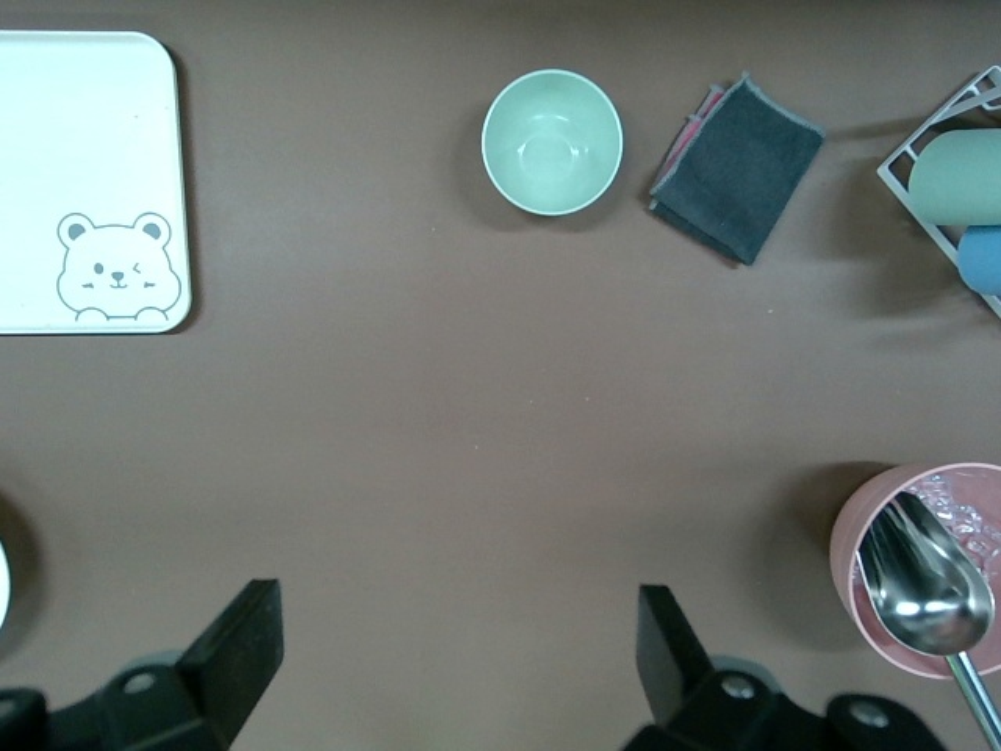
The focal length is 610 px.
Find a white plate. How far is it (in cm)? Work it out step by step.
Pixel: (91, 176)
Edge pixels: (95, 33), (95, 332)
Size in the image = 332 - 33 = 299 px
True size ≈ 27.1 cm
Depth = focal length × true size / size in the image = 610 × 27.1 / 299 = 55.3 cm
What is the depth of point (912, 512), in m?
0.550
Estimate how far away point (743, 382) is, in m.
0.592
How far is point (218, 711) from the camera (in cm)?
11.6
